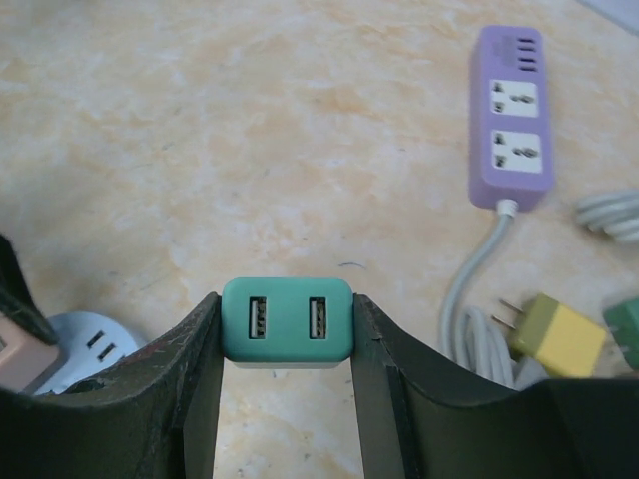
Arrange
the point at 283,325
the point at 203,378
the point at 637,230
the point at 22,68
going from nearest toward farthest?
1. the point at 203,378
2. the point at 283,325
3. the point at 637,230
4. the point at 22,68

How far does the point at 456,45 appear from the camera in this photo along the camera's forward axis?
399 mm

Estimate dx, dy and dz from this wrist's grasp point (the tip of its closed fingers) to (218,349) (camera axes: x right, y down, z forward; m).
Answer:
(-0.019, 0.009, -0.030)

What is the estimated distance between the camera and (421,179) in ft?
1.120

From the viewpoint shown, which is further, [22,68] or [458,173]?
[22,68]

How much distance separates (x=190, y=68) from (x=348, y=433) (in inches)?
13.38

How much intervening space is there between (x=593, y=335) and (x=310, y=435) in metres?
0.182

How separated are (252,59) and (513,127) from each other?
0.237 metres

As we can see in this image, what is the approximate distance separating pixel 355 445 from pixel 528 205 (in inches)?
8.12

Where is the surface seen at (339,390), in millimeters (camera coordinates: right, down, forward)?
(13, 98, 278)

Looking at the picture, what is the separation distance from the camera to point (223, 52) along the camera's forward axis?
0.406 m

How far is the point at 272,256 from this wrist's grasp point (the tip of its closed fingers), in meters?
0.172

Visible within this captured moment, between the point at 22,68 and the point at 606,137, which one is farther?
the point at 22,68

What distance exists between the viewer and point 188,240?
325 millimetres

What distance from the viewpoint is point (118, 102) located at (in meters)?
0.385

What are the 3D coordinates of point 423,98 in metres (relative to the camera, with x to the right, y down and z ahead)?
(0.090, -0.122, 0.375)

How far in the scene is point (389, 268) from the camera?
0.311 meters

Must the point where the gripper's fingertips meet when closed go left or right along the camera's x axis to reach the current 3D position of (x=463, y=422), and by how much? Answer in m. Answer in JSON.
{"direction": "right", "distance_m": 0.026}

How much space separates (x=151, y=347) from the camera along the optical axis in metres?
0.093

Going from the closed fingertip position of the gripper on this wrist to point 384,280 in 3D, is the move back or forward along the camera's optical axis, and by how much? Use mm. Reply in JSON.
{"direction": "forward", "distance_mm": 159}

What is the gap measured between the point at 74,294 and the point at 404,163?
27.1 centimetres

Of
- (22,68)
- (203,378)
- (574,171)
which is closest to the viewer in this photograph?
(203,378)

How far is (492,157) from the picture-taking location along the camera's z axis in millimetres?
312

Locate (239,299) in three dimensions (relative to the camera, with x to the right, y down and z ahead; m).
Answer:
(-0.024, 0.018, 0.128)

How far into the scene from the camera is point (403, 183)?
34.0 centimetres

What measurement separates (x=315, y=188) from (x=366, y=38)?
170 mm

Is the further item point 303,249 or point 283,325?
point 303,249
